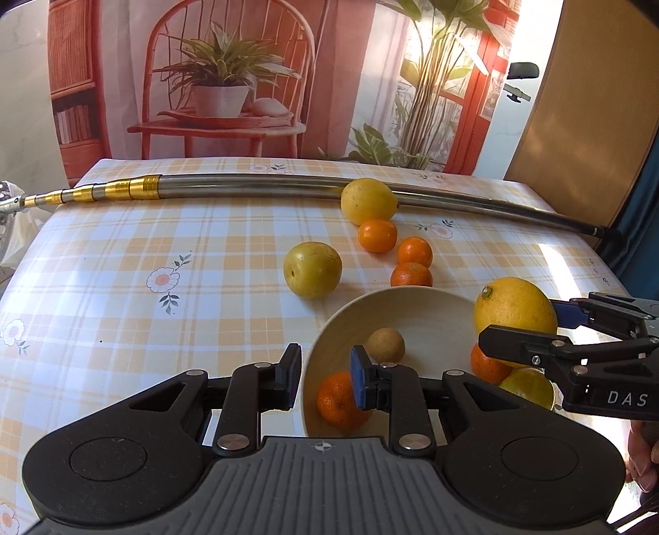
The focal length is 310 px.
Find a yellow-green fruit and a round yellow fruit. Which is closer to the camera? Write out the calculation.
Yellow-green fruit: at (312, 266), depth: about 22.9 cm
Round yellow fruit: at (367, 199), depth: about 30.9 cm
Comparison: 22.9 < 30.9
Closer to the camera: yellow-green fruit
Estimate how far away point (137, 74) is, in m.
0.519
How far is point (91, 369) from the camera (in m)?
0.172
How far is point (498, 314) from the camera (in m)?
0.165
